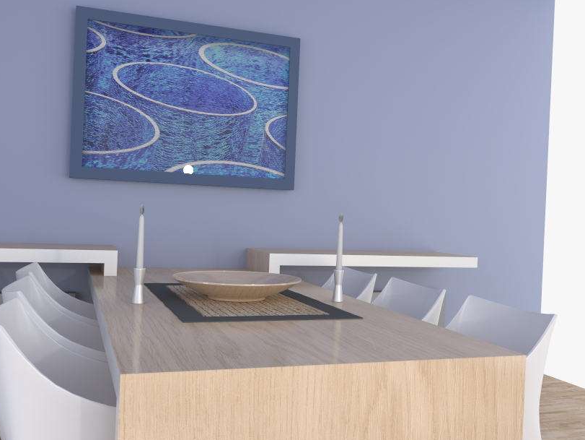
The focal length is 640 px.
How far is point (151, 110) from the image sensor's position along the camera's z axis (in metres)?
3.53

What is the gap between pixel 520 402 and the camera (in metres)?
1.62

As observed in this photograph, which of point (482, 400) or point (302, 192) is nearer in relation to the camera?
point (482, 400)

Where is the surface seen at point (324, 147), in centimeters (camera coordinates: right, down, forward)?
(20, -45, 394)

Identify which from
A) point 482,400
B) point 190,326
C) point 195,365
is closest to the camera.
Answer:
point 195,365

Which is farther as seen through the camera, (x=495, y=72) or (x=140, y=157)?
(x=495, y=72)

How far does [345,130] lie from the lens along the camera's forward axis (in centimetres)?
399

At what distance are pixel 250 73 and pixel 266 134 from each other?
0.36m

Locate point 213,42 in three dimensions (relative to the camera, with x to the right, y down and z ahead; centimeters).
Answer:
(-44, -100, 363)

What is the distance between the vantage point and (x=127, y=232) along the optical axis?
357cm

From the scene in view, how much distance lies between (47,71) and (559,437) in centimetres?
323

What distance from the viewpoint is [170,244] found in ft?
12.0

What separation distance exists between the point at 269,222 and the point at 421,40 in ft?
5.16

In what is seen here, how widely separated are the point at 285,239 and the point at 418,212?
0.93 meters

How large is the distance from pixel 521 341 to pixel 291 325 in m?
0.76

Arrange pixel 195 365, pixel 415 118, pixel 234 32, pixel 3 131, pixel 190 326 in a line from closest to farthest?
pixel 195 365
pixel 190 326
pixel 3 131
pixel 234 32
pixel 415 118

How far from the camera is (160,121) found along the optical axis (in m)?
3.55

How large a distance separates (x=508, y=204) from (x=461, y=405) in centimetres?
309

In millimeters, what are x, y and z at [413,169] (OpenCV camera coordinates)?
(791, -330, 4150)

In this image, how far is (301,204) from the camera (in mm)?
3902

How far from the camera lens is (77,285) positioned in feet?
11.5

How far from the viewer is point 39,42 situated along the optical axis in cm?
340

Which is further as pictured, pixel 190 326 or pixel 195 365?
pixel 190 326
